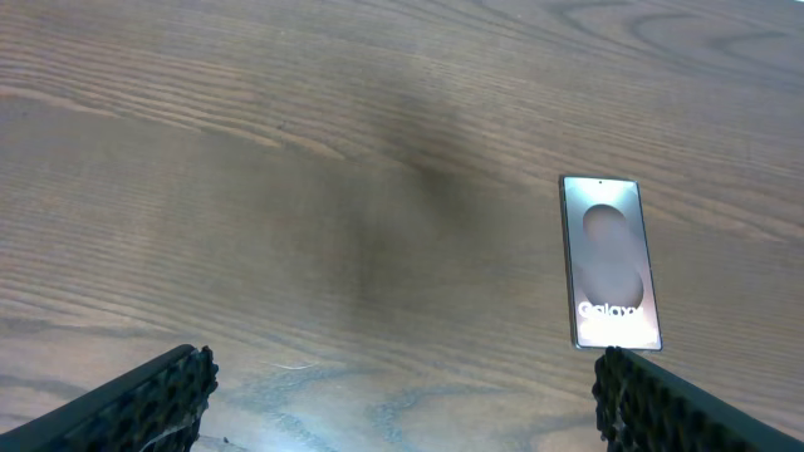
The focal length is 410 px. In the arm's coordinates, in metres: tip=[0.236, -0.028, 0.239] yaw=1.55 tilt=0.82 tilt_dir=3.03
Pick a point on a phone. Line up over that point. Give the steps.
Phone: at (609, 278)
Where the gripper would land: (370, 378)
Offset right in the image ≈ 0.216 m
Offset up in the image ≈ 0.090 m
Image right, in the arm's axes = (cos(yaw), sin(yaw)) = (cos(1.55), sin(1.55)) = (0.021, 1.000)
Image up, in the arm's axes = (-sin(yaw), cos(yaw)) = (-1.000, 0.021)
Move = offset right × image right + offset up × image up = 0.216 × (0.021, 1.000) + 0.090 × (-1.000, 0.021) = (-0.085, 0.218) m
Target = tip + move = (0.236, -0.028) + (-0.085, 0.218) = (0.151, 0.190) m
Length of the move = √((-0.085)² + 0.218²) = 0.234 m
Lined up to begin with (within 0.02 m)? 0.234 ≥ 0.02, so no
